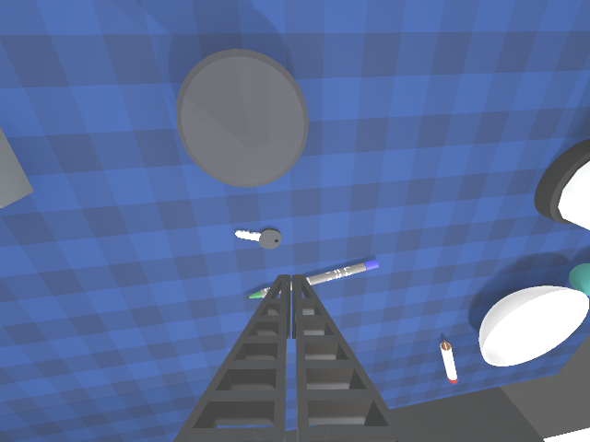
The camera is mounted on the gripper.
The distance between the camera and the key at pixel 263,237 comes out to 0.242 metres.
The marker at pixel 449,361 lies at roughly 0.387 metres from the camera.
The Euclidean distance from the key at pixel 263,237 to the bowl at pixel 530,323 measures 0.429 metres.
Of the bowl at pixel 530,323 and the pen at pixel 327,275, the one in front from the camera's view is the pen.
In this photo, of pixel 118,70 and pixel 221,209, the one closer to the camera is pixel 118,70.
Measured in 3D, the distance from pixel 439,224 to the marker at pixel 449,361 is 0.250 metres.
